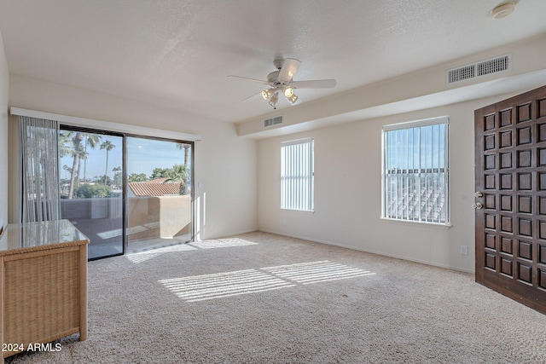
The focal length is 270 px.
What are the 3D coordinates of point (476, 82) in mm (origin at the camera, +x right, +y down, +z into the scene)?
(2317, -1137, 3020)

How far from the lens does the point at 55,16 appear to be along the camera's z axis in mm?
2314

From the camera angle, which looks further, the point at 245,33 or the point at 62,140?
the point at 62,140

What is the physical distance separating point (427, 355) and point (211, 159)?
500 cm

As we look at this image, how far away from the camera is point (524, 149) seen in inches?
107

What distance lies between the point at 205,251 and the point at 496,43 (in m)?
4.86

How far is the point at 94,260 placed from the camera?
13.7ft

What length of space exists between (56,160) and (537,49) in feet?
19.5

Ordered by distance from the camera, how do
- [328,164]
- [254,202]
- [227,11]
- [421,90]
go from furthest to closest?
[254,202]
[328,164]
[421,90]
[227,11]

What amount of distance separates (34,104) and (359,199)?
17.3 feet

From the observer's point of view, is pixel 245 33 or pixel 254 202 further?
pixel 254 202

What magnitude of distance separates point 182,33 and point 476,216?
398 centimetres

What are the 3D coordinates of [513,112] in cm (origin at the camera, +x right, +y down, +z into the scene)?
(256, -75, 283)

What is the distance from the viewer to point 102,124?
4227 mm

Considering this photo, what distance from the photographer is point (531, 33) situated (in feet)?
8.40

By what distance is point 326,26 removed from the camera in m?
2.44

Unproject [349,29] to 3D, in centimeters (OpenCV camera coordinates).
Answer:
(72, -144, 250)

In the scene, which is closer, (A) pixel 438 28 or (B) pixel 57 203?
(A) pixel 438 28

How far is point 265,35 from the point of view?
8.48ft

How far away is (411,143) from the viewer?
13.9ft

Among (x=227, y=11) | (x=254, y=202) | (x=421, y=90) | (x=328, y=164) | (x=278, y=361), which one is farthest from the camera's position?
(x=254, y=202)

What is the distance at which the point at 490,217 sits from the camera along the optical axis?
3.13 metres

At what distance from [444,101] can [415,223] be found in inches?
72.2
